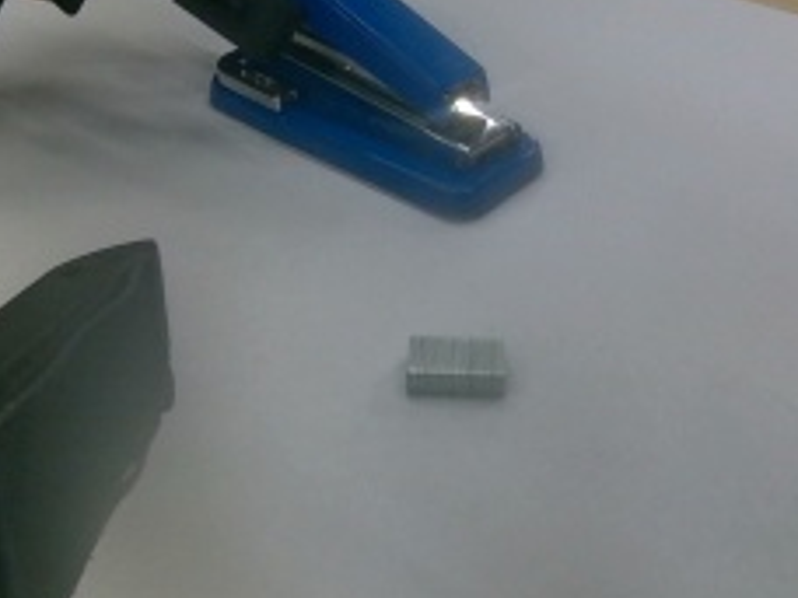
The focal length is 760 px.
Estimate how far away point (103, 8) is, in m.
0.379
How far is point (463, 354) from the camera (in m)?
0.188
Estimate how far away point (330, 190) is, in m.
0.251
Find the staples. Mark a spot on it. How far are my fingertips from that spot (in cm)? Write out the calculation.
Where the fingertips would meet: at (507, 263), depth: about 11.2 cm
Staples: at (460, 365), depth: about 18.5 cm
Forward = object depth - fingertip depth = 18.5 - 11.2 = 7.3 cm
Right of the fingertips: about -0.6 cm
Down from the fingertips: about 2.9 cm
Distance = sqrt(forward^2 + right^2 + down^2) = sqrt(7.3^2 + (-0.6)^2 + 2.9^2) = 7.9 cm
